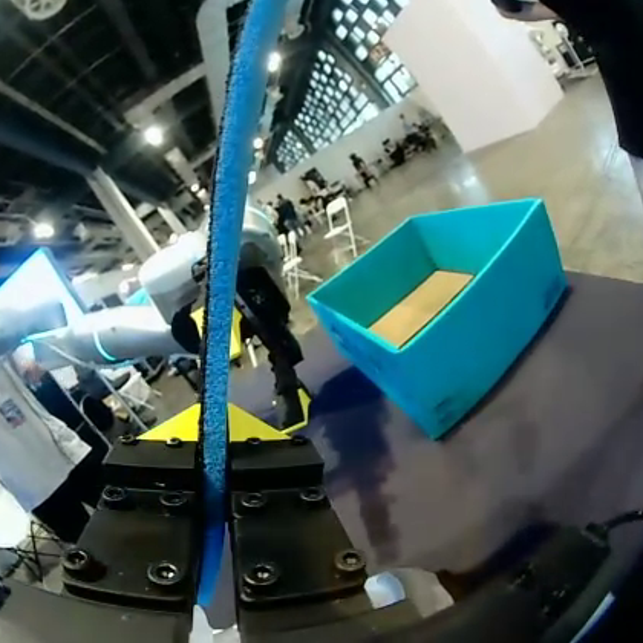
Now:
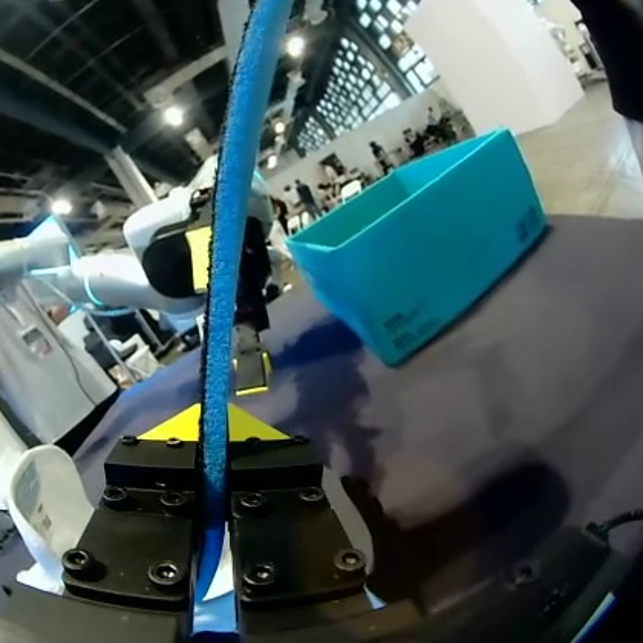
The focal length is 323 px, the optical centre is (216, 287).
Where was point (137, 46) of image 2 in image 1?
[116, 66]
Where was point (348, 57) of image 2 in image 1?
[325, 69]
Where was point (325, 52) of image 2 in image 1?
[302, 66]
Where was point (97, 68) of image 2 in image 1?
[77, 88]
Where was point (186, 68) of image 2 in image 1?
[165, 86]
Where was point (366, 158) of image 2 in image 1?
[347, 170]
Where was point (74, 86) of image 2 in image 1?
[54, 108]
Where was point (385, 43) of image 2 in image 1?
[361, 54]
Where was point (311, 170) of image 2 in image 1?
[292, 185]
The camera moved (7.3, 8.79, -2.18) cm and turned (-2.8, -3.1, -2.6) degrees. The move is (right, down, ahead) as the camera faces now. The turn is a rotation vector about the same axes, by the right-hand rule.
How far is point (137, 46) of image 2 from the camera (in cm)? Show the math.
In image 1: (116, 66)
Lens distortion: too large to triangulate
Depth by eye ~ 443.7 cm
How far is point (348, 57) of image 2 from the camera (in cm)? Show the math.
In image 1: (325, 69)
Lens distortion: too large to triangulate
Depth by eye ~ 570.8 cm
